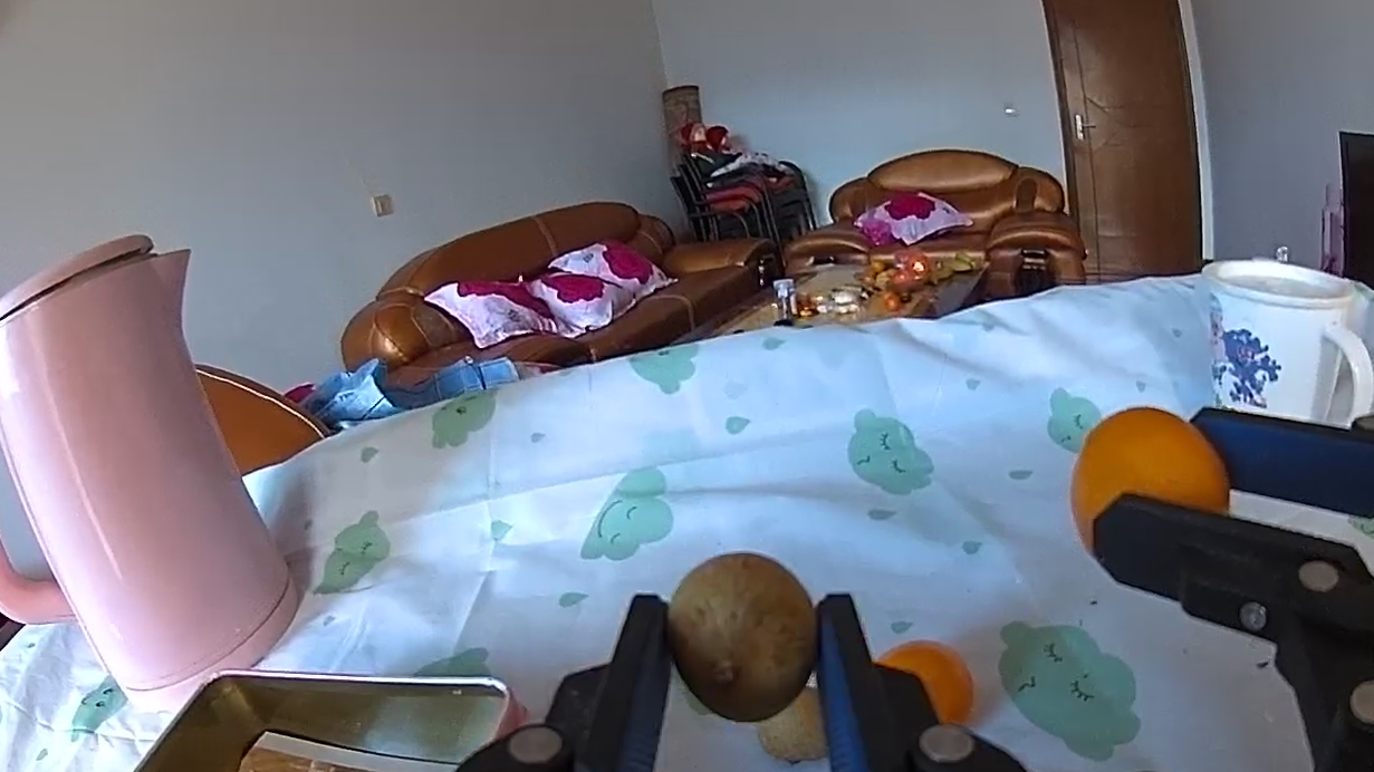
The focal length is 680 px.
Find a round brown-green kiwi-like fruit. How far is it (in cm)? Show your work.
Position in the image: (738, 614)
Opposite edges: (741, 552), (741, 721)
Apparent span = 721 - 552 = 169 px
Actual span ≈ 2.8 cm
Depth = focal length · actual span / apparent span = 680 · 2.8 / 169 = 11.3 cm
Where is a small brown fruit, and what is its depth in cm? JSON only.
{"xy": [794, 734], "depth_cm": 19.1}
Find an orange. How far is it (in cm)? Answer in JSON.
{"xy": [1141, 452], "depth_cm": 12.1}
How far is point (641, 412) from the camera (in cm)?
39.7
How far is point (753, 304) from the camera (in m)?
2.303
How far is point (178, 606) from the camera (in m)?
0.247
